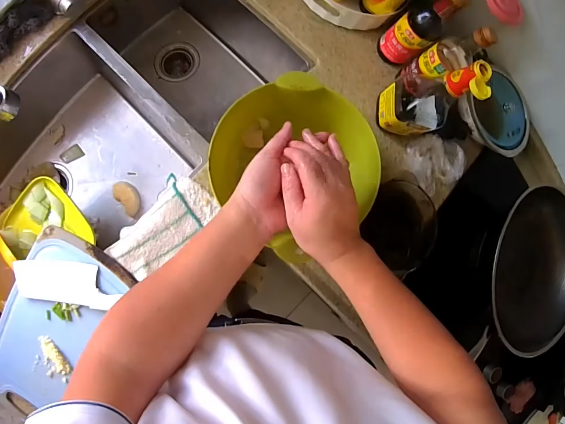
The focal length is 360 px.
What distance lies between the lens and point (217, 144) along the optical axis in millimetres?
469

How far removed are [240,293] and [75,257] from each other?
0.82 m

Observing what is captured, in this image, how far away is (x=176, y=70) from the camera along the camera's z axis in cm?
81.9

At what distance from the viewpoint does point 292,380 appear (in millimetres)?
303

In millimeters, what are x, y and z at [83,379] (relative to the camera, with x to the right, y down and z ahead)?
(-182, 149, 262)

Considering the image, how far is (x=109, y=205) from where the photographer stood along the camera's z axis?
0.73m

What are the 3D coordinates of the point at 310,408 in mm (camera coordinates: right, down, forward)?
(24, 165, 270)

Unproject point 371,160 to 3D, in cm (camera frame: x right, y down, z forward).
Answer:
(13.3, -7.8, 52.0)

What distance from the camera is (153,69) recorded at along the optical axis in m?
0.75

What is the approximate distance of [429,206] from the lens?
1.854 feet

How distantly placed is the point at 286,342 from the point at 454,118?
1.687 feet

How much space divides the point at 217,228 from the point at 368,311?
7.55 inches

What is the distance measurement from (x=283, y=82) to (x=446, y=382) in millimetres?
425

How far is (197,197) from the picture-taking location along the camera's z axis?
21.50 inches

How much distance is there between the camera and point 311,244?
0.39m

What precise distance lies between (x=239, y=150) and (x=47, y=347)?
454mm

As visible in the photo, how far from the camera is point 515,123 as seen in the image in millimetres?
592

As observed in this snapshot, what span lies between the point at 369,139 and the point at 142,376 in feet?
1.40
